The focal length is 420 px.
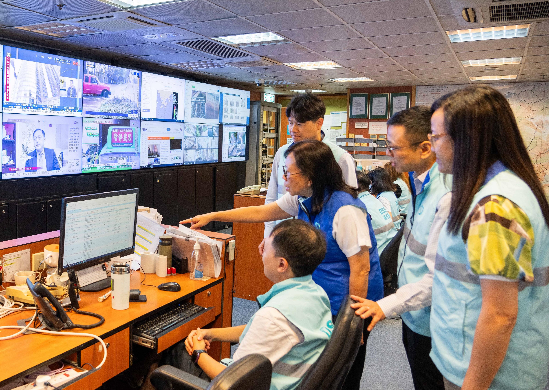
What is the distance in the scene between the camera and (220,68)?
6.34 metres

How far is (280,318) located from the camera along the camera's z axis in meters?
1.23

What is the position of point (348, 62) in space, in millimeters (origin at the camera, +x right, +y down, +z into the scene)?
(977, -1754, 5543)

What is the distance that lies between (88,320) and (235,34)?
340 cm

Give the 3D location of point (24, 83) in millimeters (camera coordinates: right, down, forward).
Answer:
(-2449, -1096, 4102)

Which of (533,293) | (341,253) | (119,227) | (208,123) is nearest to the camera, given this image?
(533,293)

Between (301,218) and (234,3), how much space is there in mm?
2226

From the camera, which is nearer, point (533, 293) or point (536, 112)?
point (533, 293)

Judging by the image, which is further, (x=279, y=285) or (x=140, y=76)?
(x=140, y=76)

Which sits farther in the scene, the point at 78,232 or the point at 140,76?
the point at 140,76

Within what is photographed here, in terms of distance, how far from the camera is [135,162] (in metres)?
5.51

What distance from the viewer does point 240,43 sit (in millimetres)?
4707

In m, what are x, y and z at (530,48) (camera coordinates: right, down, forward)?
(2.78, -1.59, 4.54)

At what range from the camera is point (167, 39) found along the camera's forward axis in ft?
14.7

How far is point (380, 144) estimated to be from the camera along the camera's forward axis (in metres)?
7.79

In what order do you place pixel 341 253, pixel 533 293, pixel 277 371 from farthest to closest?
pixel 341 253 > pixel 277 371 > pixel 533 293

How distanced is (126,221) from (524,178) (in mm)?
1731

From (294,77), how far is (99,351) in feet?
20.1

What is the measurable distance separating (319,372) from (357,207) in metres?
0.74

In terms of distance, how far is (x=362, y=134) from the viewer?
8.24m

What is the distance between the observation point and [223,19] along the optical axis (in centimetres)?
374

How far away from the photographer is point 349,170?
2.47 meters

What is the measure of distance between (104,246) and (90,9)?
8.18 feet
